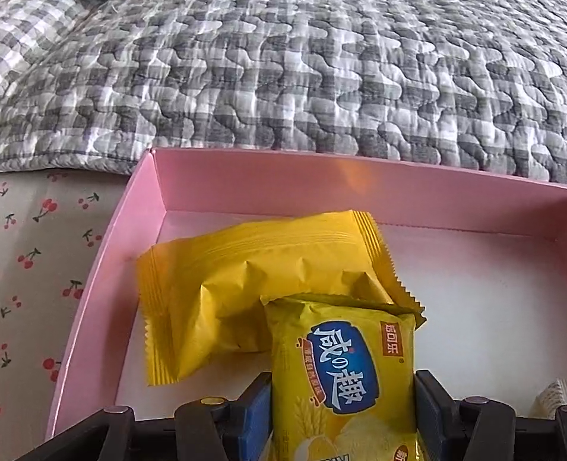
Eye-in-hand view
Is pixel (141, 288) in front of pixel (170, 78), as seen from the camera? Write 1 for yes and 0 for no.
1
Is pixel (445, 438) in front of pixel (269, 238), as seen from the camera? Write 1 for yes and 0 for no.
1
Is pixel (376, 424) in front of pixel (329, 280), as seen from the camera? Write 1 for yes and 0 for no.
1
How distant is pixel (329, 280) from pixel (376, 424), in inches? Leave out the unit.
2.5
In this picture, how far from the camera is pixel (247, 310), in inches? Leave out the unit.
6.6
